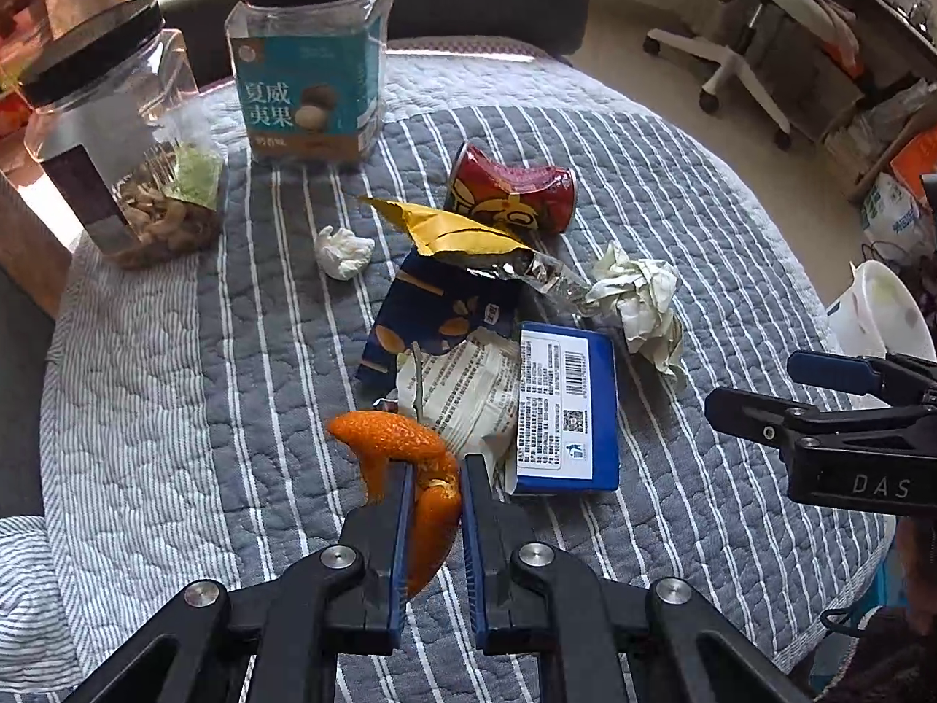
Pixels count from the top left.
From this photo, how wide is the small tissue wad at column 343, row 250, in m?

Maybe 0.036 m.

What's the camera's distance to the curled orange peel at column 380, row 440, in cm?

I'd say 11.4 cm.

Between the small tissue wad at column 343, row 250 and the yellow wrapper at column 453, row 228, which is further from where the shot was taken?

The small tissue wad.

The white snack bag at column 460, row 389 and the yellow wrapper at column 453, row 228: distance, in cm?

I get 7.6 cm.

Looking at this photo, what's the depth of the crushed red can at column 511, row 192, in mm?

Estimated at 262 mm.

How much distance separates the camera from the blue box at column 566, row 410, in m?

Its depth is about 0.224 m.

